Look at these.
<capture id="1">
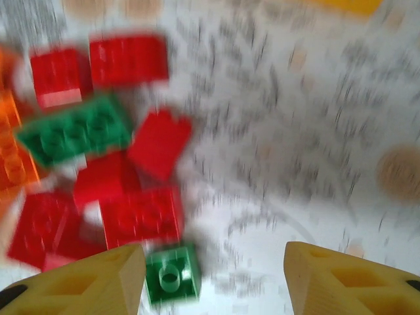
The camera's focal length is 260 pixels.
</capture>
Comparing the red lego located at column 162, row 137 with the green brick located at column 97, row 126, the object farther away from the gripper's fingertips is the green brick.
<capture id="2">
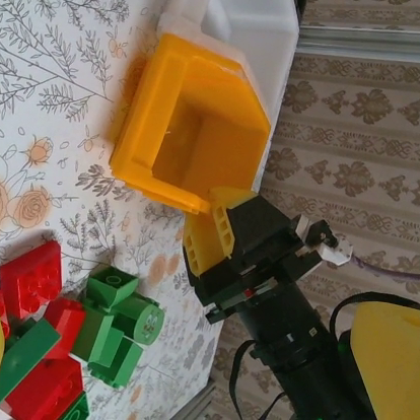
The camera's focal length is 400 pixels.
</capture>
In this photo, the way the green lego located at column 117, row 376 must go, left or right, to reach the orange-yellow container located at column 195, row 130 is right.
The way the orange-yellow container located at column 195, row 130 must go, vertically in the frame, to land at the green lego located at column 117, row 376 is down.
